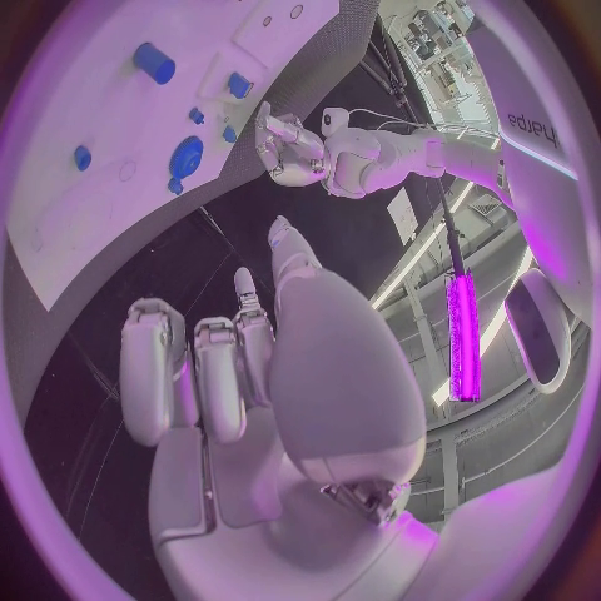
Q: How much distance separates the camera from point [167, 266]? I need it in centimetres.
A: The depth is 63.8 cm.
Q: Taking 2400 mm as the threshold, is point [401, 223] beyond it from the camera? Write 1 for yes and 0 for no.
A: 0
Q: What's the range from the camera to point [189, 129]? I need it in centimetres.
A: About 15.8 cm.
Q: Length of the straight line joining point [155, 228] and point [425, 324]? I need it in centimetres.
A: I get 279.5 cm.
